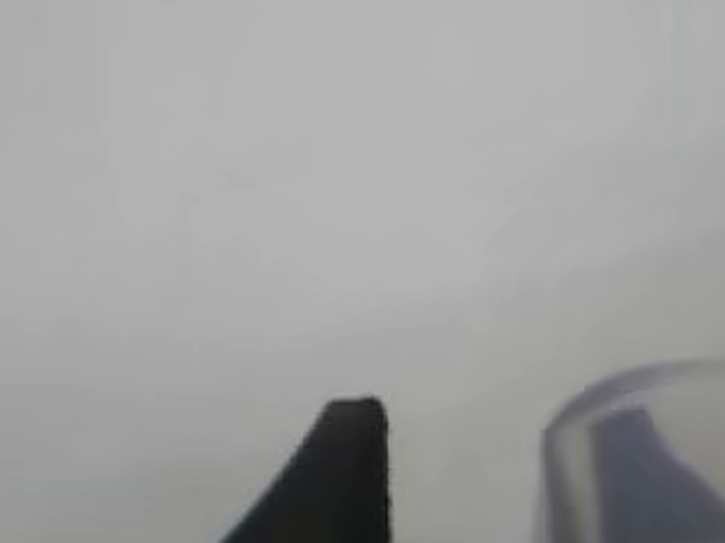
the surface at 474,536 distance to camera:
17 centimetres
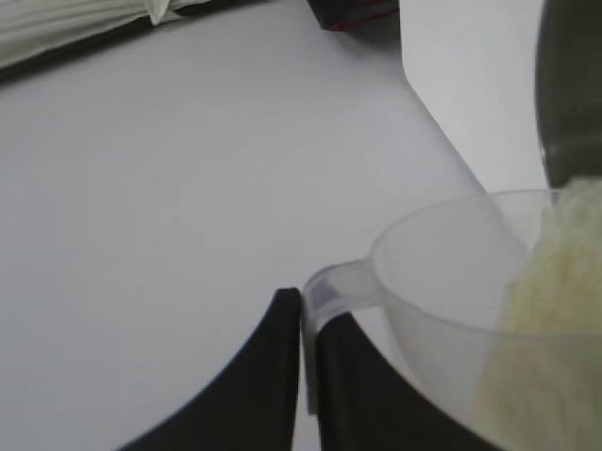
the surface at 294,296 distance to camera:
11 centimetres
